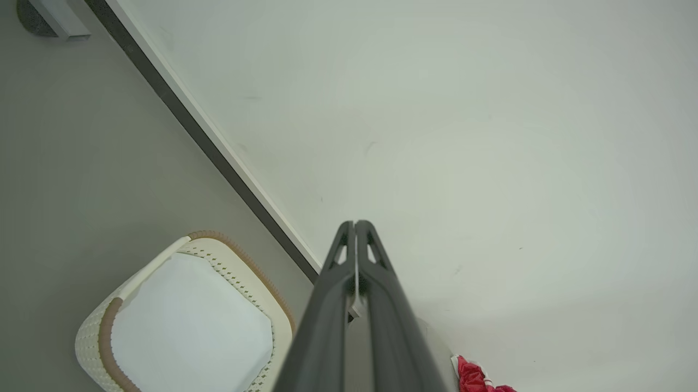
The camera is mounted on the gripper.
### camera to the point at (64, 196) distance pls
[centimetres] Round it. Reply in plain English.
The depth of the point at (64, 196) is 39 centimetres.

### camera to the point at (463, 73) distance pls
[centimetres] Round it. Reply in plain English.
The depth of the point at (463, 73) is 49 centimetres.

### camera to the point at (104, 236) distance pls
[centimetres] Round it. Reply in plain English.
The depth of the point at (104, 236) is 42 centimetres.

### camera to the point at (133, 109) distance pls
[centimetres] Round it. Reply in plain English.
The depth of the point at (133, 109) is 53 centimetres.

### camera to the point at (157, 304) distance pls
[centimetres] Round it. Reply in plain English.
The depth of the point at (157, 304) is 39 centimetres.

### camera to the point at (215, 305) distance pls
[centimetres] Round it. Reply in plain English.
The depth of the point at (215, 305) is 47 centimetres.

